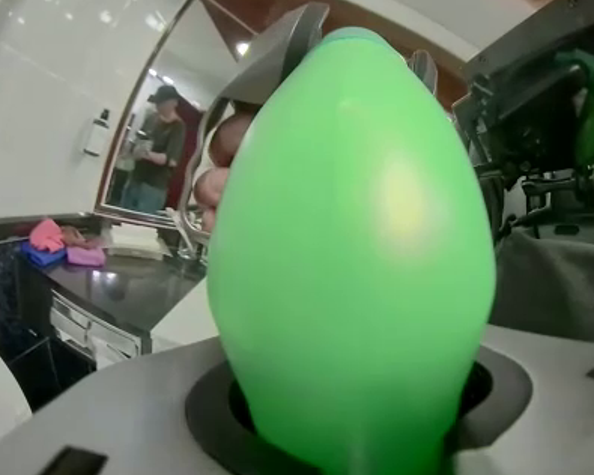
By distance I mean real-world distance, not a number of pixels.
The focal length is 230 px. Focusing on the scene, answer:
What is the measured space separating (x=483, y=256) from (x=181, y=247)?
3.805ft

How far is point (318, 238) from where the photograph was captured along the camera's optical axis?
48 millimetres

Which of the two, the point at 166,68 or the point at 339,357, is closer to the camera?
the point at 339,357

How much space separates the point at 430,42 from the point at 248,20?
90.6 cm

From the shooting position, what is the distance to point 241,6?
0.76 m

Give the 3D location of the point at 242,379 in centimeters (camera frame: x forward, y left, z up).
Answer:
(6.9, 1.8, -4.4)

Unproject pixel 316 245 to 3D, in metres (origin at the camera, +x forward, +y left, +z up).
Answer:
(0.048, -0.004, -0.002)

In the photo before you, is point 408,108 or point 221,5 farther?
point 221,5

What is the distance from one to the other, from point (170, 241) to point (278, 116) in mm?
1142

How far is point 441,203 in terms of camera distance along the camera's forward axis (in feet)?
0.15

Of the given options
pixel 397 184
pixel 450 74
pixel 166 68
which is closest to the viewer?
pixel 397 184

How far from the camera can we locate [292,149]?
5.1cm

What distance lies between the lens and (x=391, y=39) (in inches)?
27.38

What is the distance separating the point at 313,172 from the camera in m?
0.05

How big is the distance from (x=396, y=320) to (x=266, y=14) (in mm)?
1292

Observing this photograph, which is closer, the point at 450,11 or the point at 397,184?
the point at 397,184

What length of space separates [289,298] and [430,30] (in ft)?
4.02

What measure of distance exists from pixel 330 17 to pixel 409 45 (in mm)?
383

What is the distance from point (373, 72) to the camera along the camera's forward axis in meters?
0.05

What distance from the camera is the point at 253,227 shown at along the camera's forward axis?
5.5 centimetres

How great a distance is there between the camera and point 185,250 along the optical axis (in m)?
1.05

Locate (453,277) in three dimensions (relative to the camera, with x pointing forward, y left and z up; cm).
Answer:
(4.5, -3.6, -1.1)

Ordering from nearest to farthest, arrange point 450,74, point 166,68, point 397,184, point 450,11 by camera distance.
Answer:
point 397,184, point 450,11, point 450,74, point 166,68
